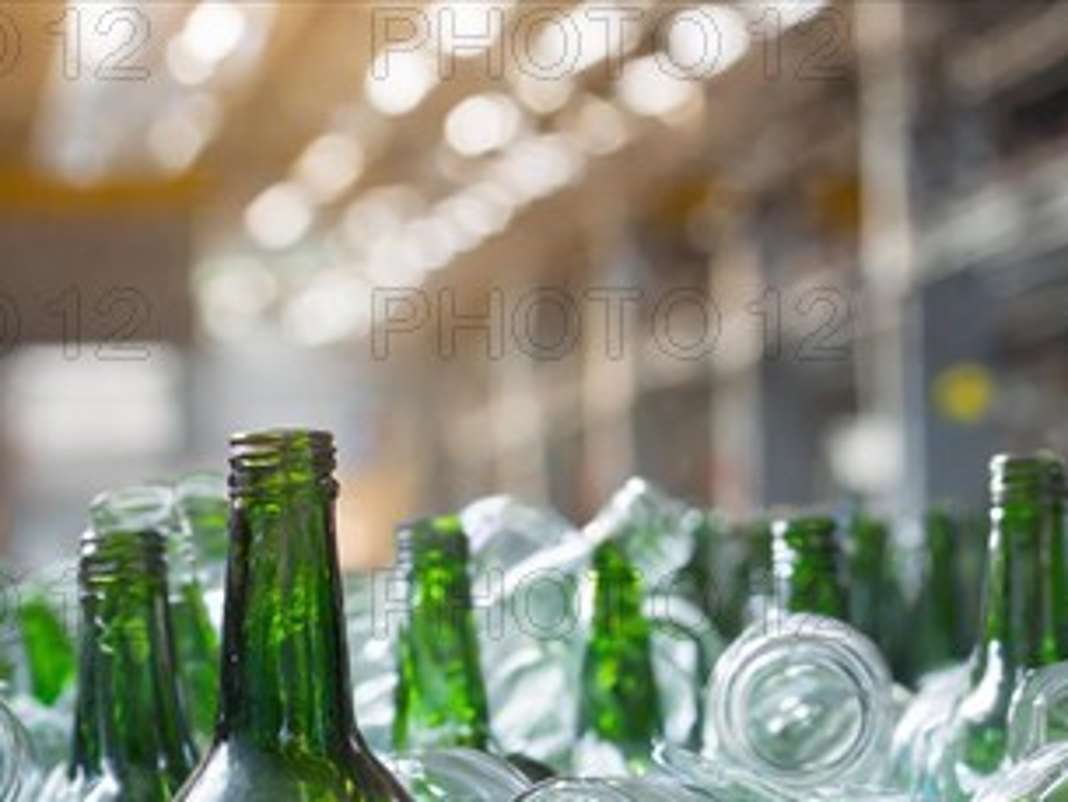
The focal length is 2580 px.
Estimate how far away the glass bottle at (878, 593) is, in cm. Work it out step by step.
Endpoints: (884, 519), (896, 673)
Physical span ≈ 13.1 cm
Span in the image = √((896 - 884)² + (673 - 519)²) = 154 px
Depth = focal length × physical span / span in the image = 2580 × 13.1 / 154 = 219.5 cm
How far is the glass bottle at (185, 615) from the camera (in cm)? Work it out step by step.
Endpoints: (190, 489), (203, 748)
Physical span ≈ 14.9 cm
Span in the image = √((203 - 190)² + (748 - 489)²) = 259 px
Depth = focal length × physical span / span in the image = 2580 × 14.9 / 259 = 148.4 cm
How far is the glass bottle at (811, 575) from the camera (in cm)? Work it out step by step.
Endpoints: (801, 514), (816, 616)
Physical span ≈ 6.4 cm
Span in the image = √((816 - 801)² + (616 - 514)²) = 103 px
Depth = focal length × physical span / span in the image = 2580 × 6.4 / 103 = 160.3 cm
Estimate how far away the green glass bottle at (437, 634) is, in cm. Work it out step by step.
Endpoints: (443, 515), (443, 748)
Physical span ≈ 12.8 cm
Span in the image = 748 - 515 = 233 px
Depth = focal length × physical span / span in the image = 2580 × 12.8 / 233 = 141.7 cm
